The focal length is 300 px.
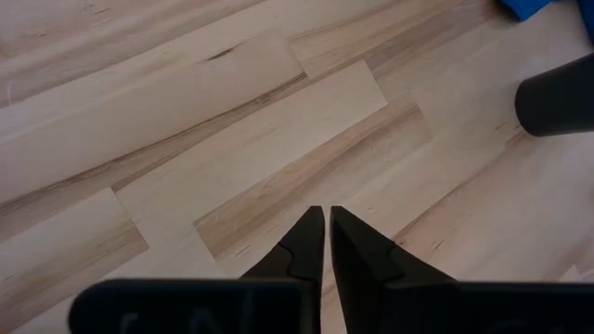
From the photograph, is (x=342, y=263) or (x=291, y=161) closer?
(x=342, y=263)

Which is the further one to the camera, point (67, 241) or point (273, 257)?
point (67, 241)

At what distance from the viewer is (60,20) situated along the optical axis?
0.603 ft

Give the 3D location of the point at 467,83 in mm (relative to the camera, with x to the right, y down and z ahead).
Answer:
(153, -79, 272)

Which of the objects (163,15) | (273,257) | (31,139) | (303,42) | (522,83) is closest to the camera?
(273,257)

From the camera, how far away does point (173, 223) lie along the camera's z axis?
0.200m

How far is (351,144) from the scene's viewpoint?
0.777ft

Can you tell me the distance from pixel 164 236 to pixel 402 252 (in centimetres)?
17.3

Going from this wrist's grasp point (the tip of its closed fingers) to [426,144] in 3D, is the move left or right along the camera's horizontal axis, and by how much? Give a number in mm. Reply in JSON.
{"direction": "right", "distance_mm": 99}

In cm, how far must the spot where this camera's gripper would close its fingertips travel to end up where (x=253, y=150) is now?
11.9

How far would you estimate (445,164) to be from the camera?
0.859 feet

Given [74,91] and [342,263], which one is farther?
[74,91]

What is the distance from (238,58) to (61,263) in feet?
0.570

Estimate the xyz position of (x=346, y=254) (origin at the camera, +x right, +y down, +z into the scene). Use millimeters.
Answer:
(13, 23, 80)

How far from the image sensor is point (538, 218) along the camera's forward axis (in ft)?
0.965

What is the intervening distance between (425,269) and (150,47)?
0.210m

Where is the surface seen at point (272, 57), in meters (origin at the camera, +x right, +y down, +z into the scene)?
(-0.020, -0.083, 0.220)

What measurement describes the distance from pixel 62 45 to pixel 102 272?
14.3 cm

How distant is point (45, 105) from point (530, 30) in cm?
41.5

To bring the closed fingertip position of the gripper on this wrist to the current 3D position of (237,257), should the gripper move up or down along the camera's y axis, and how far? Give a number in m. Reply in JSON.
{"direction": "down", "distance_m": 0.043}

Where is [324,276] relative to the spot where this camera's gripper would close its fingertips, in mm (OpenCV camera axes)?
(9, 62, 120)

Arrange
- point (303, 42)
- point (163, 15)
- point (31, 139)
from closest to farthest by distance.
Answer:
point (31, 139) < point (163, 15) < point (303, 42)

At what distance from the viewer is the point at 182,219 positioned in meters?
0.202

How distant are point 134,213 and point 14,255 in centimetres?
6.7

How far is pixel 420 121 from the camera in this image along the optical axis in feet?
0.839

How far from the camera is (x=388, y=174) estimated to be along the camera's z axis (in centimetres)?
24.6

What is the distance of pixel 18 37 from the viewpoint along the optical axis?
17.8 cm
